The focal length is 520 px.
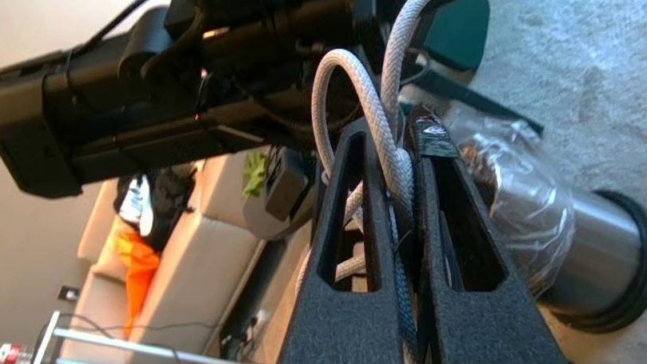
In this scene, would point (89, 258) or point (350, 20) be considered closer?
point (350, 20)

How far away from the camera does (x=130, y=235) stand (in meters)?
2.37

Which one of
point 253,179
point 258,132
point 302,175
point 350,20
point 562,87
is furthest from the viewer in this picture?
point 253,179

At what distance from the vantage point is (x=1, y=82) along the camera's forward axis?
441mm

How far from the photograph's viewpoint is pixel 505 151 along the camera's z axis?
669 mm

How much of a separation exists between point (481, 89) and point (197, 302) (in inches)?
59.33

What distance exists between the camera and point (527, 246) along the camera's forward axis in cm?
65.1

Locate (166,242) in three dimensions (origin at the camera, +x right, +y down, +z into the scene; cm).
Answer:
(-70.0, 26.5, 236.5)

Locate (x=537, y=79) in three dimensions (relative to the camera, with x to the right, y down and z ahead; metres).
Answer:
(0.471, -0.225, 1.093)

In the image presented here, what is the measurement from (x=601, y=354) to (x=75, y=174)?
0.76m

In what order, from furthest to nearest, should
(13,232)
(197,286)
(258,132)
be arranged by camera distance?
(13,232) → (197,286) → (258,132)

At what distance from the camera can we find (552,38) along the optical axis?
108.9cm

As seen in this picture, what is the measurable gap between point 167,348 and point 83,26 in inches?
58.22

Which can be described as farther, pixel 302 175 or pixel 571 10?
pixel 571 10

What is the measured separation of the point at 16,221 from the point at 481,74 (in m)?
2.38

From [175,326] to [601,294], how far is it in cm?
188.3

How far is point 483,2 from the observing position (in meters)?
1.33

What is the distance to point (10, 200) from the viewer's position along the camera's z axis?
101.39 inches

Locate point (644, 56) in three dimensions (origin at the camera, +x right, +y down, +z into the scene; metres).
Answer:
(0.564, -0.220, 0.857)

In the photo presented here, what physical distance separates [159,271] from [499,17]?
1738 millimetres

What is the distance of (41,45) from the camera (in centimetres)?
235.2

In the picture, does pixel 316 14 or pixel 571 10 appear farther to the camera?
pixel 571 10

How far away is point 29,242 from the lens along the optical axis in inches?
105.37
